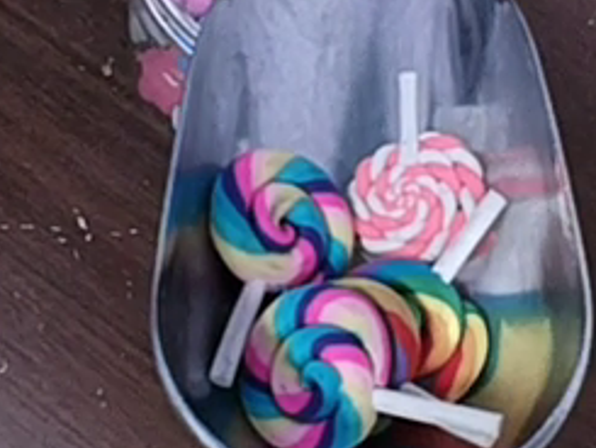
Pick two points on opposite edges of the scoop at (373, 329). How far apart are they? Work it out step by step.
True size ~ 5.9 cm
Opposite edges: (154, 329), (592, 329)
Size in pixels = 592 - 154 = 438 px
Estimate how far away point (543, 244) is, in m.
0.119
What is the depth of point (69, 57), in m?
0.266
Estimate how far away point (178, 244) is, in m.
0.111
